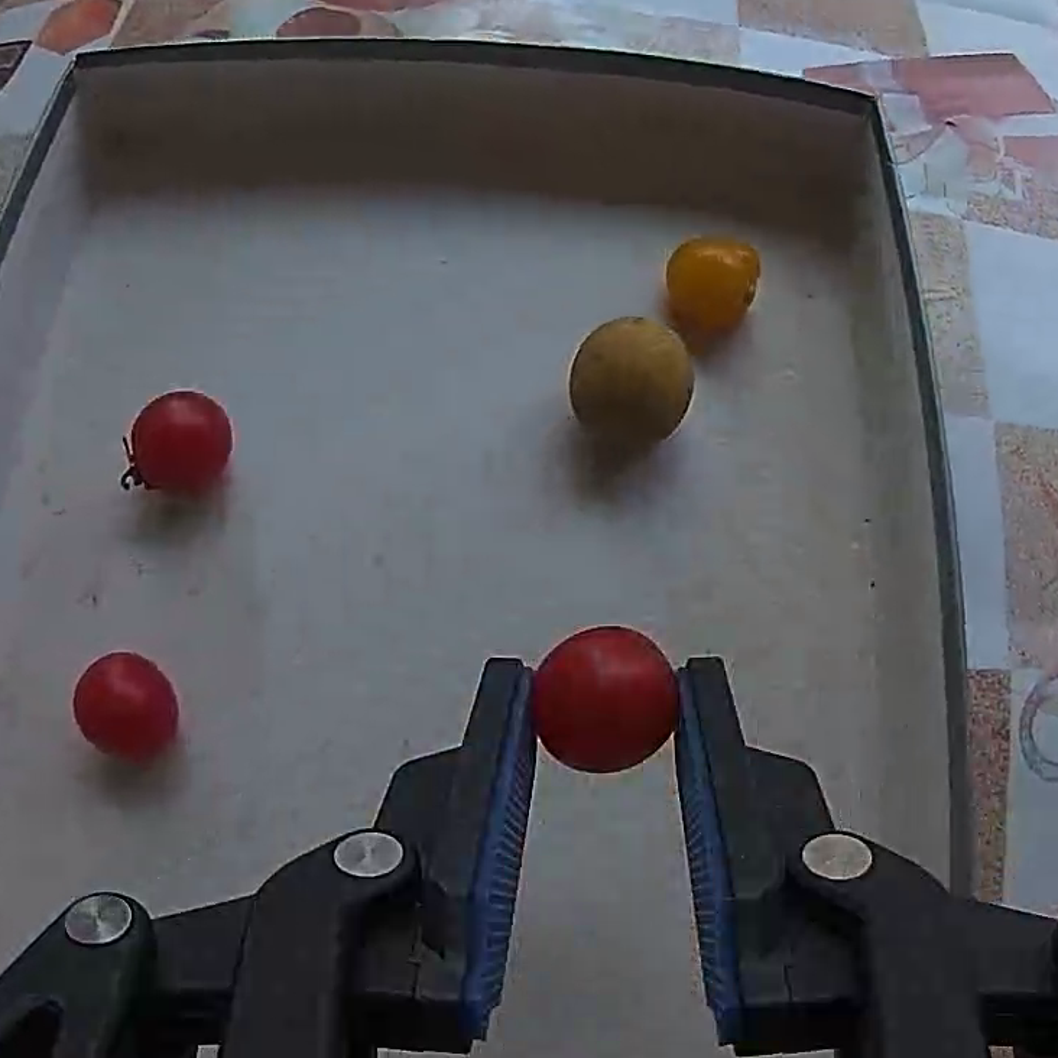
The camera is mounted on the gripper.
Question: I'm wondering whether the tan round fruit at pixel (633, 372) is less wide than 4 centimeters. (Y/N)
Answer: Y

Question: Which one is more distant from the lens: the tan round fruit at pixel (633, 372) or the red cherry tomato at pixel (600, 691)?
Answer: tan round fruit

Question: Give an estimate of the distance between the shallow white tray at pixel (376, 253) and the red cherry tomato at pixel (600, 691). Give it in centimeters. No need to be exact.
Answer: 14

